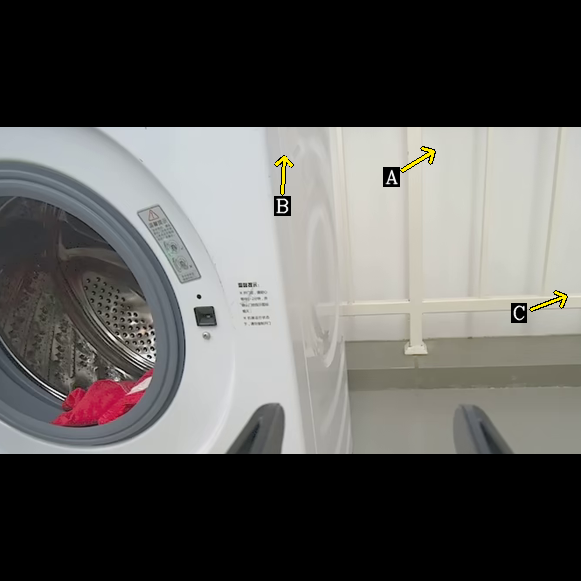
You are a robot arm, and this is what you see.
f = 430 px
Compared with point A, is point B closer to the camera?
Yes.
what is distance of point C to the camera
49.4 inches.
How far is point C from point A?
23.6 inches.
